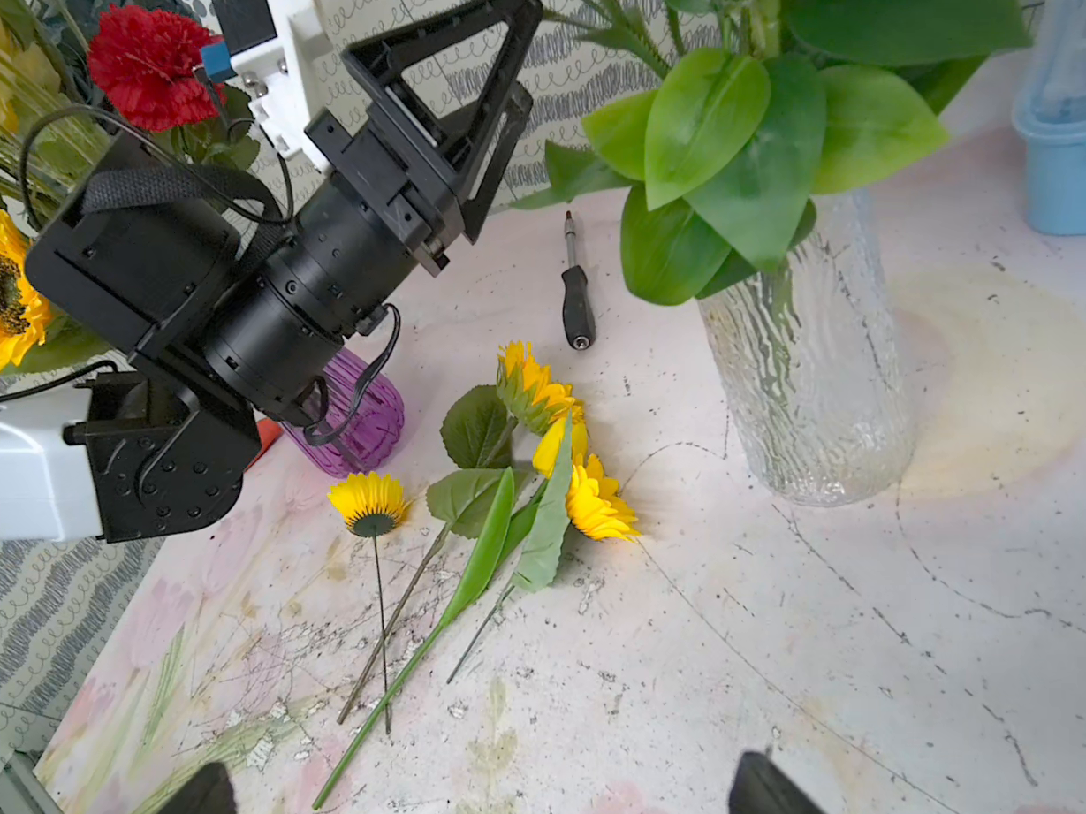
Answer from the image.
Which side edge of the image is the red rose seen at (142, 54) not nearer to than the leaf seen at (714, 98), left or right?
right
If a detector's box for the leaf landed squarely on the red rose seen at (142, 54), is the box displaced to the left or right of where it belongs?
left
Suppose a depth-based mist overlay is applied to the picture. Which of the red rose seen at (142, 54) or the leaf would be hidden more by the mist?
the red rose
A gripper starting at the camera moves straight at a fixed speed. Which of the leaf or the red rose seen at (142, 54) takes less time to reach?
the leaf
